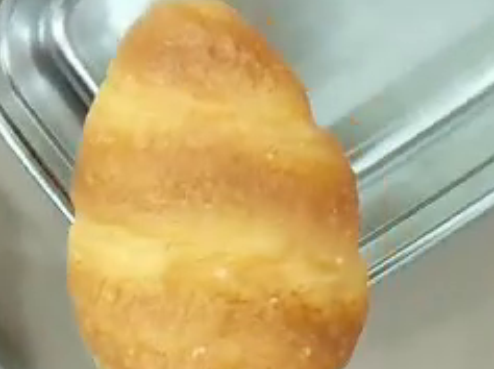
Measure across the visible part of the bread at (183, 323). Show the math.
Actual size ≈ 4.4 cm
Endpoints: (82, 336), (368, 301)
Size in pixels = √((368 − 82)² + (336 − 301)²) = 288 px
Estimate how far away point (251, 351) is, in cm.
10.3
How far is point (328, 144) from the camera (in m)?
0.115
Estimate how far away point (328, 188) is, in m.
0.111
